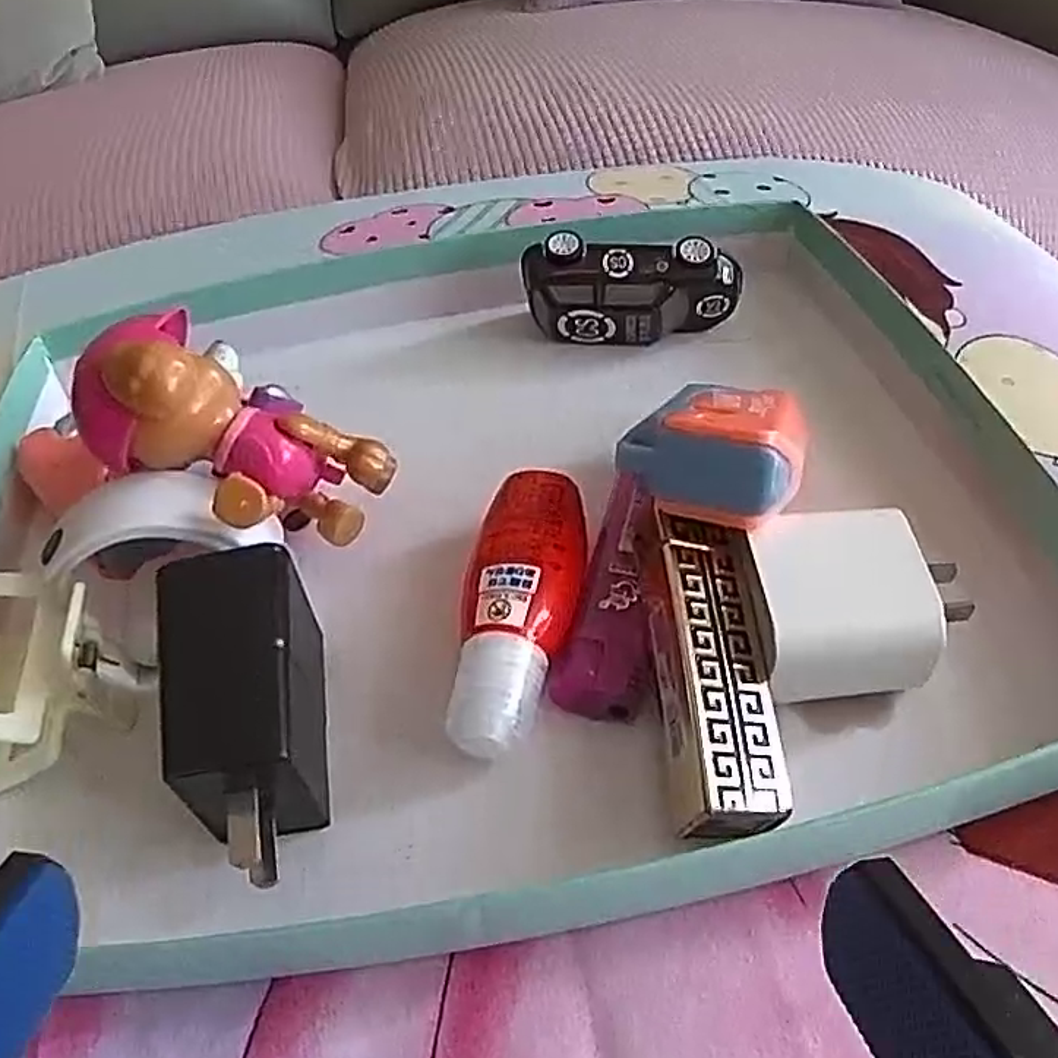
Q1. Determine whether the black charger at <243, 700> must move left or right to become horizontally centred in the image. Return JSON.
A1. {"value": "right"}

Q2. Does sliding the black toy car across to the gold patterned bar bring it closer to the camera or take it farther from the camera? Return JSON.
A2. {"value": "closer"}

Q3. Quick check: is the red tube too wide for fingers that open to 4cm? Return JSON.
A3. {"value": false}

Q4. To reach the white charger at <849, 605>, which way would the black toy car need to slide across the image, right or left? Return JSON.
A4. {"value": "right"}

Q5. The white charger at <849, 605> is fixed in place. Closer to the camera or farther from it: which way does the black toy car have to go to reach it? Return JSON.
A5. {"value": "closer"}

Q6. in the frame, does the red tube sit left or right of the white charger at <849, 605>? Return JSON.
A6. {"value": "left"}

